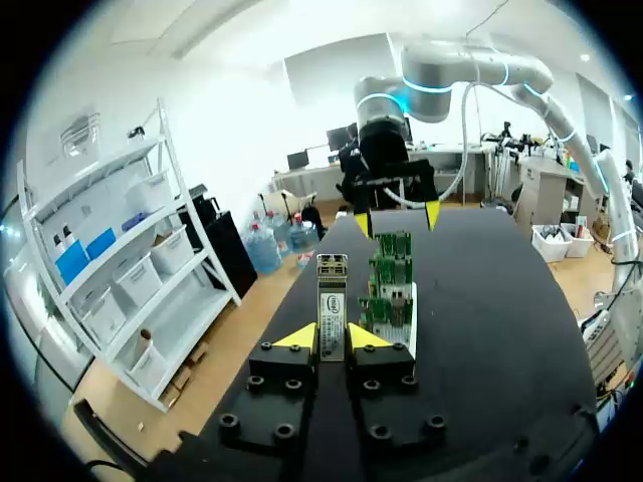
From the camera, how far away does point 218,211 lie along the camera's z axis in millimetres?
1728

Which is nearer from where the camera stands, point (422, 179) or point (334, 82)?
point (422, 179)

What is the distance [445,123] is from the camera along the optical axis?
87.99 inches

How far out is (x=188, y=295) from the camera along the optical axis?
1557mm

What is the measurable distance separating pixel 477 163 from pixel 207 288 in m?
3.52

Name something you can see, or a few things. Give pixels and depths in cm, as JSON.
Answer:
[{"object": "silver optical module", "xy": [332, 299], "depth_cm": 10.0}]

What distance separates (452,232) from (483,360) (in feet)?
1.40

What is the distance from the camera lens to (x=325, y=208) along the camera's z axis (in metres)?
3.32

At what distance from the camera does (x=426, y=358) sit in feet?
0.92

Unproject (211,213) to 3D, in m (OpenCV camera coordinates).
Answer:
(-1.033, -0.277, 1.599)

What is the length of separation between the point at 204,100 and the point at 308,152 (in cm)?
183.4

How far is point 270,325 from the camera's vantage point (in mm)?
420

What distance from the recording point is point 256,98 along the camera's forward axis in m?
2.39

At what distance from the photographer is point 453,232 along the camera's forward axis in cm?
57.2

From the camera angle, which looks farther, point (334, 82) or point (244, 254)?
point (334, 82)

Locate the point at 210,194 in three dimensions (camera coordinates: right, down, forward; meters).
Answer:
(-1.255, -0.532, 1.893)

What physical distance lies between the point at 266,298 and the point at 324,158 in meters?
2.19

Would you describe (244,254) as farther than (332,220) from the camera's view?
No
